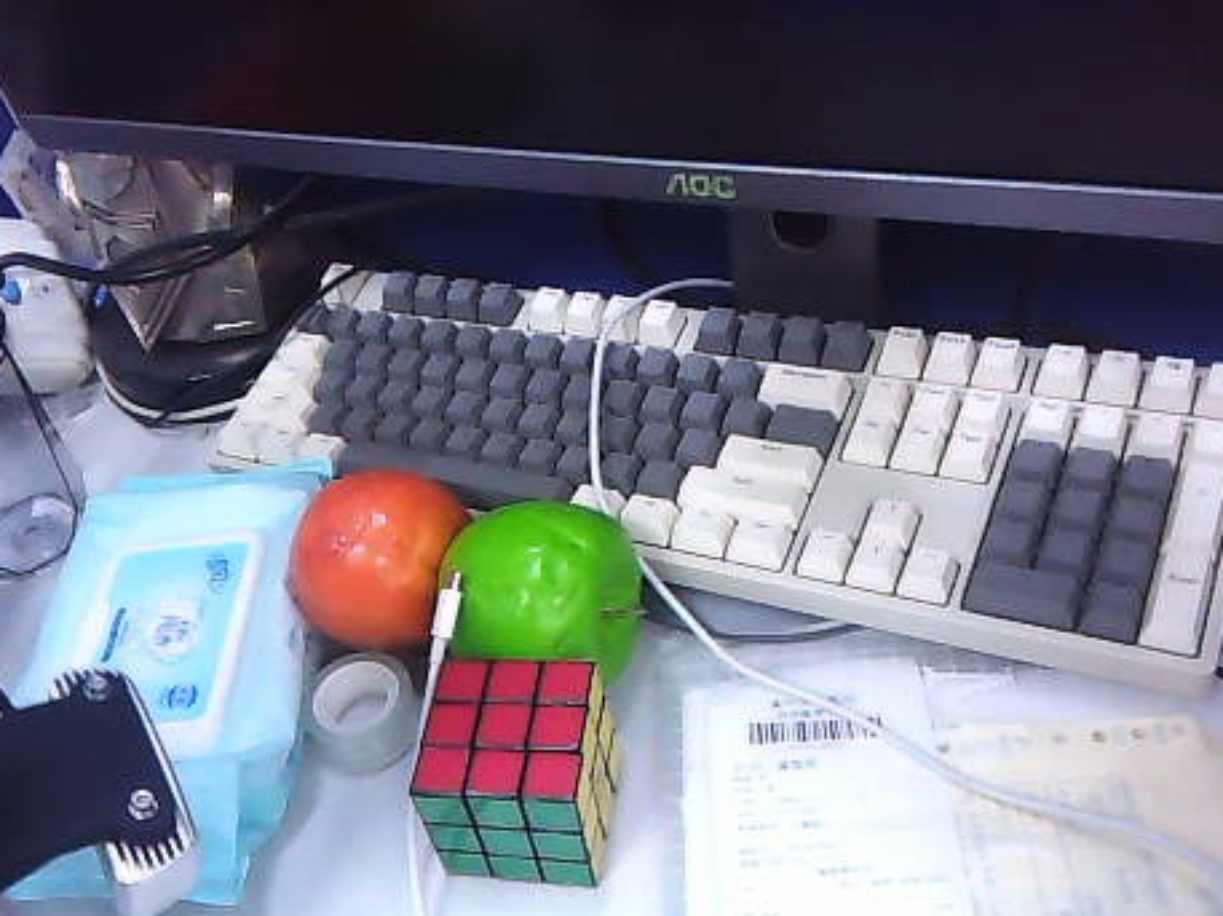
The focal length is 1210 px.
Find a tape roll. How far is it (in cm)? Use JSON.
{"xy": [359, 727], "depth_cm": 48.2}
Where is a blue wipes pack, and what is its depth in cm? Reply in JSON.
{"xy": [169, 587], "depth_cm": 51.5}
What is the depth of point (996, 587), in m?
0.441
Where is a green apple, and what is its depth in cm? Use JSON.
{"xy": [552, 571], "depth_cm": 44.1}
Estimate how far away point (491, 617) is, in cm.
44.4
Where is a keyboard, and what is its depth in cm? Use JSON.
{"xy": [1039, 504], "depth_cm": 45.4}
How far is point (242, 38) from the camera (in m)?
0.441
